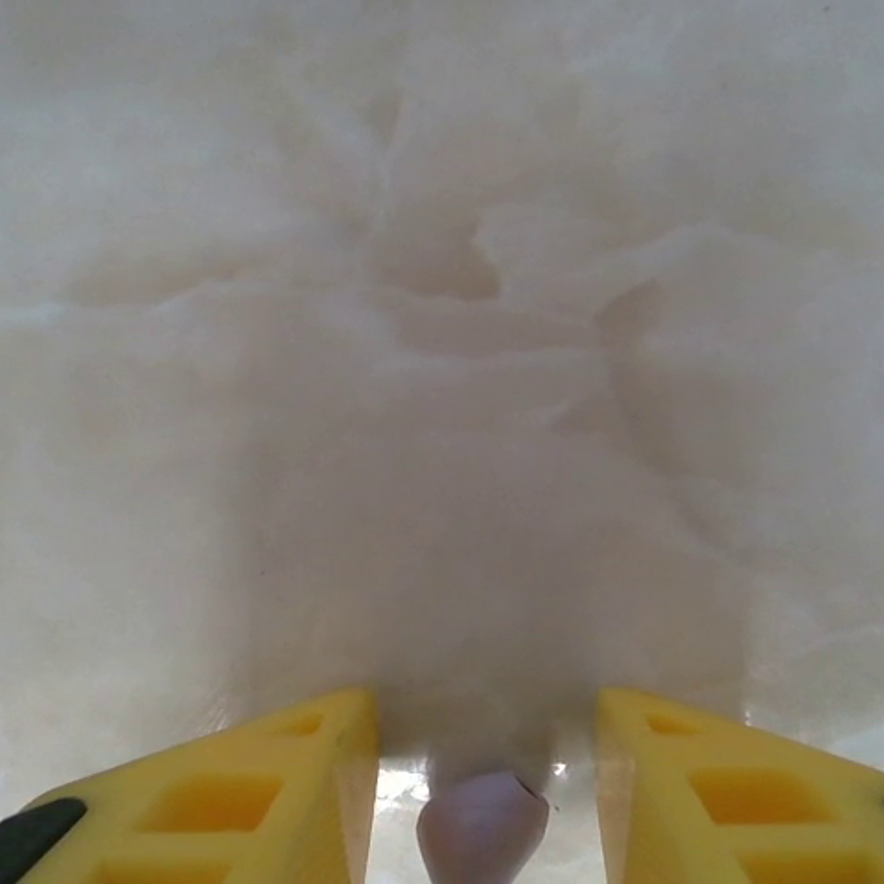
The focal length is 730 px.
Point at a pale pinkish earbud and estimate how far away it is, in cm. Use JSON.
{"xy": [483, 827], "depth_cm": 8.5}
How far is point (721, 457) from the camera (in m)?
0.086
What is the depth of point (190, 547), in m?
0.091
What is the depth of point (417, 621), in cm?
9.1
